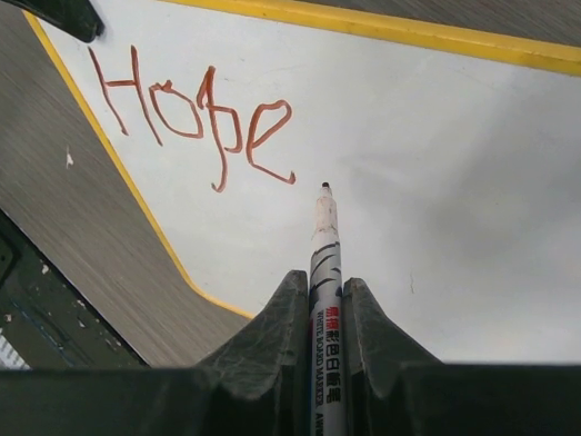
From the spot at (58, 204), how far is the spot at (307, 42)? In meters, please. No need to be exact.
~0.42 meters
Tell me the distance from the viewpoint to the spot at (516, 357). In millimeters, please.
~247 millimeters
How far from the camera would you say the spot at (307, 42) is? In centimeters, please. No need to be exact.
~17 centimeters
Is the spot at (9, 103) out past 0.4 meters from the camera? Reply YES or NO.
YES
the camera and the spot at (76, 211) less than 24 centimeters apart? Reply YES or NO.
NO
